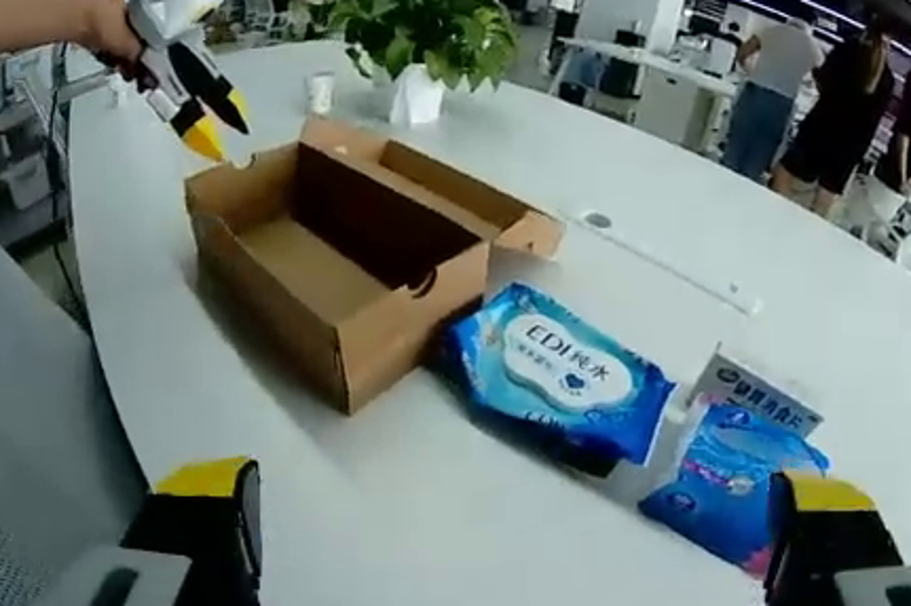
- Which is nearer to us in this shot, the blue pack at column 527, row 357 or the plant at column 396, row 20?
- the blue pack
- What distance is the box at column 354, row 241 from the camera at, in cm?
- 45.6 cm
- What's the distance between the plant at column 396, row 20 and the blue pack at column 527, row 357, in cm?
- 62.7 cm
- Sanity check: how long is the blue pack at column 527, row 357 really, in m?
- 0.168 m
